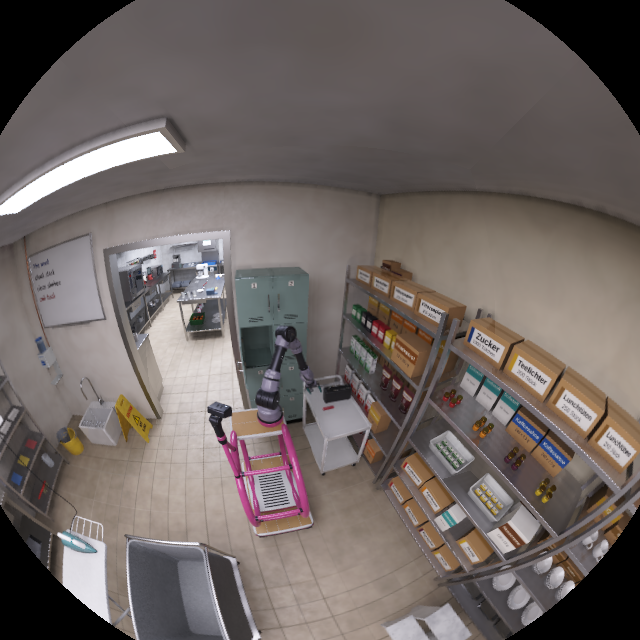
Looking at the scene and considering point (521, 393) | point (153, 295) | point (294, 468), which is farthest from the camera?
point (153, 295)

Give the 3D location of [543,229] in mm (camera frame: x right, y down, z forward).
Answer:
(1165, -472, 668)

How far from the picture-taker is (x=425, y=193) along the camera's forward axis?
145.3cm

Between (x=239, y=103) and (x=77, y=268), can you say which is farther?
(x=77, y=268)

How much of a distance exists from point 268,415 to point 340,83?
1565 mm

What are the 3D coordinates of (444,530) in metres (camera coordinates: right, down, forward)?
(0.854, 1.444, 0.858)

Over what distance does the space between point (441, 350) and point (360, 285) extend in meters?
0.87

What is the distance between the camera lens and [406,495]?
1402 millimetres

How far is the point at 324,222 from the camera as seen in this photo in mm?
1971

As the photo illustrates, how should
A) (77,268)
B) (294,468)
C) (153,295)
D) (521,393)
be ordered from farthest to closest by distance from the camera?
(153,295) > (77,268) > (294,468) > (521,393)

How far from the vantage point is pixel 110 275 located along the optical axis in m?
1.42

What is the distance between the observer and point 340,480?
182.6cm

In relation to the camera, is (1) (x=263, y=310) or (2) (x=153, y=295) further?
(2) (x=153, y=295)

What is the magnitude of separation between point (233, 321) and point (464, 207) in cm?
217.7

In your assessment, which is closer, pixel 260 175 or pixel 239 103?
pixel 239 103

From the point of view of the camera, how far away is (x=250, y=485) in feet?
4.84

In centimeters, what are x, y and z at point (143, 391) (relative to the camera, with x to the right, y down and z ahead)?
(-210.6, 85.3, 197.6)

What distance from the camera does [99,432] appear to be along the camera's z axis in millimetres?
1442

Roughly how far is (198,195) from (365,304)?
205.6cm

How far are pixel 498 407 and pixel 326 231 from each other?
199.0 centimetres

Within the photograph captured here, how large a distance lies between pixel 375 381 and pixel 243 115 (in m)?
2.02

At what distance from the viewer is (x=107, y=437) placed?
1504 mm

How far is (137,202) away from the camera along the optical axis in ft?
4.24
